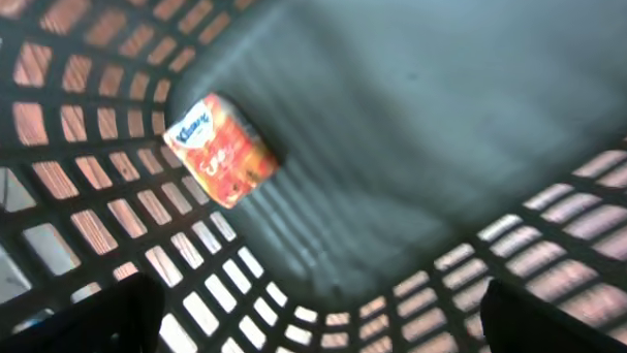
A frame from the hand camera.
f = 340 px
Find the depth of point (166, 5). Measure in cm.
19.7 centimetres

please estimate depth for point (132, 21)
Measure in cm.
19.0 centimetres

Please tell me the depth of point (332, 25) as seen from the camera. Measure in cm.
24.8 centimetres

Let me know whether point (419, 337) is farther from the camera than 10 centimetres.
yes

